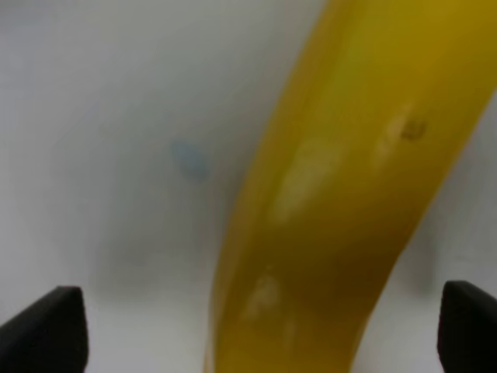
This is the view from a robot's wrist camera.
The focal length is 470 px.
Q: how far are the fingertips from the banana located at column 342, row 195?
38 mm.
